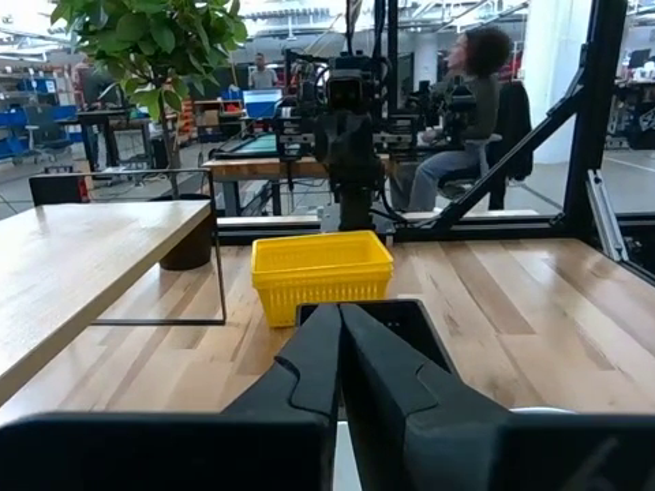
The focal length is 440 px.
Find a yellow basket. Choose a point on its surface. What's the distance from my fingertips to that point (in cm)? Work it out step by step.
Where the fingertips would meet: at (345, 326), depth ≈ 11.0 cm
Yellow basket: at (294, 277), depth ≈ 47.1 cm
Forward = object depth - fingertip depth = 47.1 - 11.0 = 36.1 cm
Right of the fingertips ≈ -2.1 cm
Down from the fingertips ≈ 1.1 cm
Total distance = √(forward² + right² + down²) = √(36.1² + (-2.1)² + 1.1²) = 36.2 cm
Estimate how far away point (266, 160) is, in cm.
184.1
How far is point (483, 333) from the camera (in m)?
0.47
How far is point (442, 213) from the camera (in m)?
0.75
